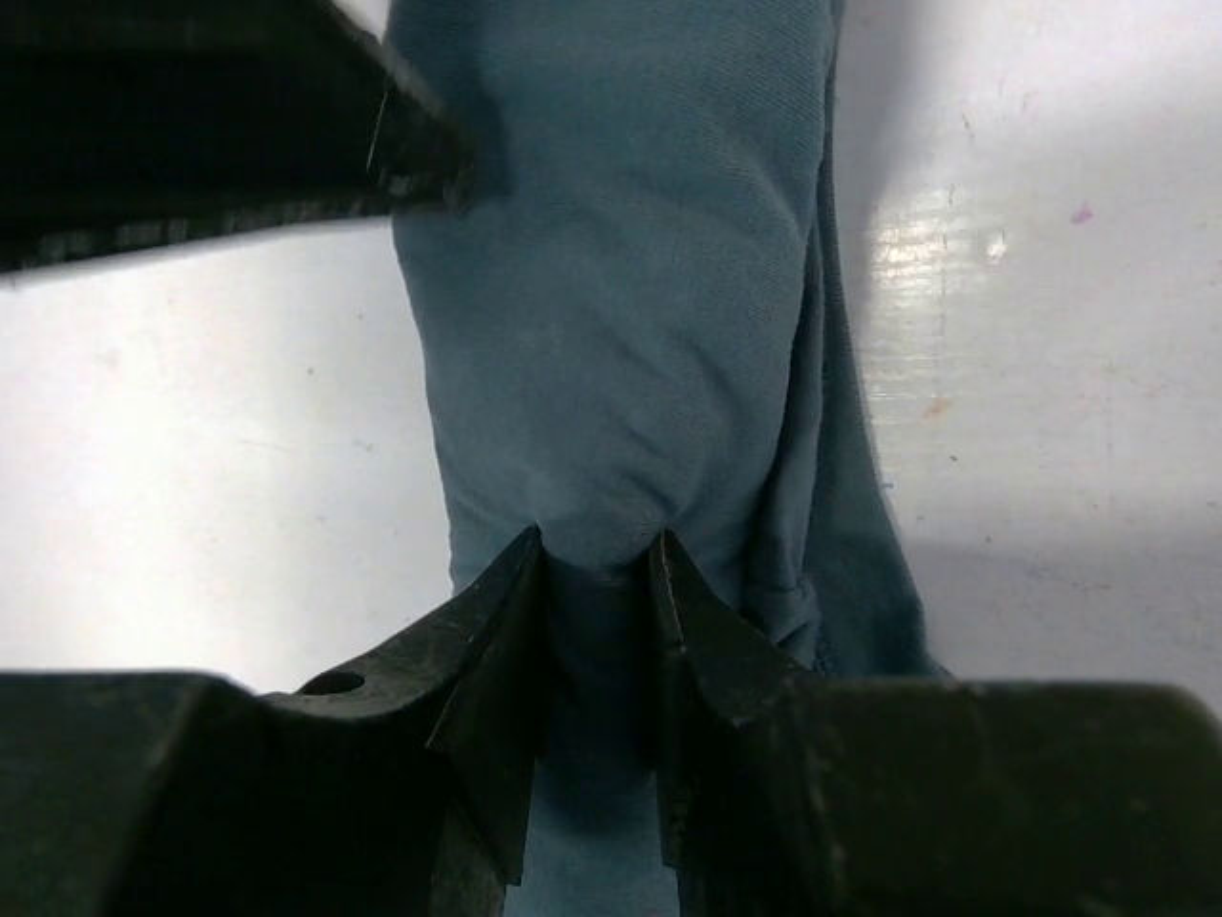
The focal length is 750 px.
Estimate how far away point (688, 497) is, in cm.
13.5
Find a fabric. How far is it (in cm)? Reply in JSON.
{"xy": [634, 323], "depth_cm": 12.9}
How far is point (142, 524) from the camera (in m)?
0.305
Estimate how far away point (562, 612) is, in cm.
13.5
